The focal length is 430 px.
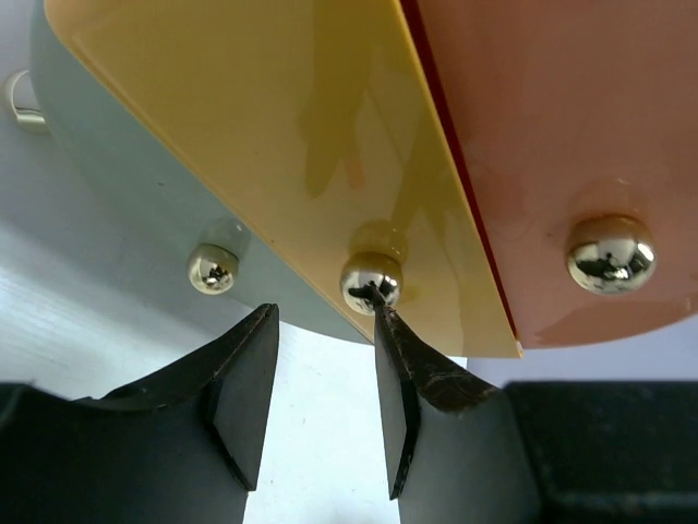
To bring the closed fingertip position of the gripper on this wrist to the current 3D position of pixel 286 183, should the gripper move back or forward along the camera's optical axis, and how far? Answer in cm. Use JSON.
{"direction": "back", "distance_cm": 1.9}

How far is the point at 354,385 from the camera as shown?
0.44 m

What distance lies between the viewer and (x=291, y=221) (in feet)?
0.48

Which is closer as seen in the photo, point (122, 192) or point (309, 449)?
point (122, 192)

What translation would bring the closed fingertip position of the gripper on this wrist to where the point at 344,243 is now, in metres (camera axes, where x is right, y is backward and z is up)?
(0.007, -0.003, 0.025)

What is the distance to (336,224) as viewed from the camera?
144 millimetres

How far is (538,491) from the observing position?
0.03 meters

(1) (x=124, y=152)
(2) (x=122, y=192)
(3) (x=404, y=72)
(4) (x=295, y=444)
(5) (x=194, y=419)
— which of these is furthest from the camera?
(4) (x=295, y=444)

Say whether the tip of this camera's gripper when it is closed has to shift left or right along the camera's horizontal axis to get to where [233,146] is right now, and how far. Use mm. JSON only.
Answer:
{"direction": "left", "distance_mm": 25}

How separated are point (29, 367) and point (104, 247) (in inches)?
2.45

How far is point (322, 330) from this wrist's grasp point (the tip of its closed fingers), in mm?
111

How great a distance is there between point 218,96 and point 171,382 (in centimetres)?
6.9

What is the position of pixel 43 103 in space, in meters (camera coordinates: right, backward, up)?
(-0.098, -0.139, 0.053)

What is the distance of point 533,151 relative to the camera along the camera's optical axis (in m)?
0.10

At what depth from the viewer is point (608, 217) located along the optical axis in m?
0.12

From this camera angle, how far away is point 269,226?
0.501 feet

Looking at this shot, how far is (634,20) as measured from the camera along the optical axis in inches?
3.04

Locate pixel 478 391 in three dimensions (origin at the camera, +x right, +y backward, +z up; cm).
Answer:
(2.4, -7.4, -2.2)

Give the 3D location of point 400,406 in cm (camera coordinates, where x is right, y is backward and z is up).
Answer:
(1.2, -8.3, -2.7)

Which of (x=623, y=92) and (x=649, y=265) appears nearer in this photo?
(x=623, y=92)

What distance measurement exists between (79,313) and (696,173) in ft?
0.77

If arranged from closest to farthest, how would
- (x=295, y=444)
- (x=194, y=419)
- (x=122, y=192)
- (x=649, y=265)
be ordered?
(x=194, y=419) → (x=649, y=265) → (x=122, y=192) → (x=295, y=444)

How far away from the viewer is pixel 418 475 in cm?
6.4

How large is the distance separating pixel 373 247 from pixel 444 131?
0.06 m

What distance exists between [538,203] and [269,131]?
0.08 metres

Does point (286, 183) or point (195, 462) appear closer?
point (195, 462)

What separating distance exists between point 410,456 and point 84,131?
0.14m
